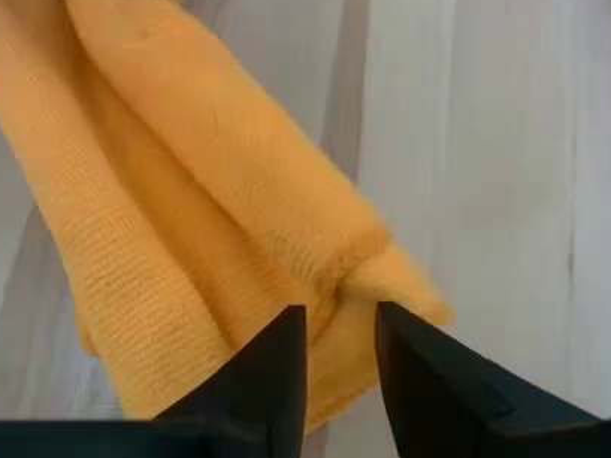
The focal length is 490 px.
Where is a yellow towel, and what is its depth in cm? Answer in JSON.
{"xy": [215, 227], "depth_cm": 12.2}
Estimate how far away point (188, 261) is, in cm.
12.1
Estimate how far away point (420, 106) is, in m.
0.177
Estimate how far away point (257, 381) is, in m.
0.069
